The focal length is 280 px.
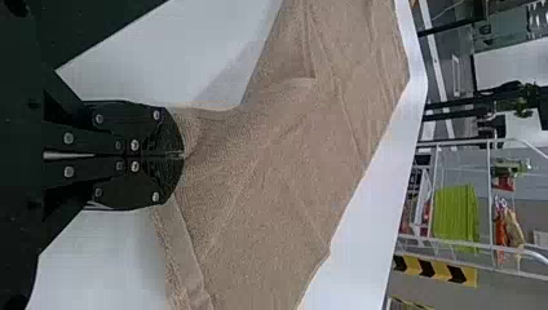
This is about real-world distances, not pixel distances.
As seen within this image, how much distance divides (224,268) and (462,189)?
1747mm

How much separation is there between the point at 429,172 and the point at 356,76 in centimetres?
197.6

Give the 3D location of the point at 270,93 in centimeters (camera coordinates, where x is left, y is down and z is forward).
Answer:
(0.8, -6.7, 31.4)

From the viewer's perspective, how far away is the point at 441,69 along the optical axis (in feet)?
18.958

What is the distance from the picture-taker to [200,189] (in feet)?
0.784

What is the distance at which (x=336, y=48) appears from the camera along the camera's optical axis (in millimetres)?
455

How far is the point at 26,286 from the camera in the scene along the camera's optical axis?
101 mm

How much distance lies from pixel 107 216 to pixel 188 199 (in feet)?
0.193

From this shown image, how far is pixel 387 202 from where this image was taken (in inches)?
23.33

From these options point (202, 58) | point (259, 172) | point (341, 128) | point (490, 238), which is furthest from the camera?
point (490, 238)

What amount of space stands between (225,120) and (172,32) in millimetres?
87

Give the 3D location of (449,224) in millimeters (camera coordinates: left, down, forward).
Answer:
(-939, 386, 1530)

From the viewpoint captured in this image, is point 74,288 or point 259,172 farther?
point 259,172

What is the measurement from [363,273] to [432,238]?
47.68 inches

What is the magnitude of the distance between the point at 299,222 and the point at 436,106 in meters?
2.173

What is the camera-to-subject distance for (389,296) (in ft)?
8.842

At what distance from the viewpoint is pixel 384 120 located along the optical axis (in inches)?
23.62

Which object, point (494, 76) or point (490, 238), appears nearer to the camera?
point (490, 238)

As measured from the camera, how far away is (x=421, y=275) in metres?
2.074

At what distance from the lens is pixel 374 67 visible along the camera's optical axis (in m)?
0.574

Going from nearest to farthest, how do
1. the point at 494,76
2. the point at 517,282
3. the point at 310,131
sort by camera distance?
1. the point at 310,131
2. the point at 517,282
3. the point at 494,76

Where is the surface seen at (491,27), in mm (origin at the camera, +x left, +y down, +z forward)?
(-7320, -4330, 9534)

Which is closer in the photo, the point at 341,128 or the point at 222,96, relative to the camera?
the point at 222,96
